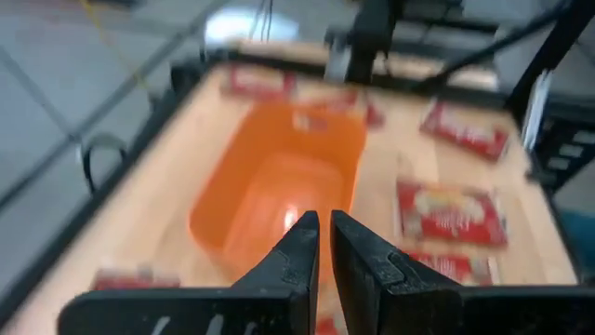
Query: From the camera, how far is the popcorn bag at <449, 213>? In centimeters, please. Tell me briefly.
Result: Measured from the camera, the popcorn bag at <449, 213> is 48.0 centimeters away.
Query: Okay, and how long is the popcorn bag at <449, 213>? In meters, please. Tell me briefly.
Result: The actual length of the popcorn bag at <449, 213> is close to 0.168 meters.
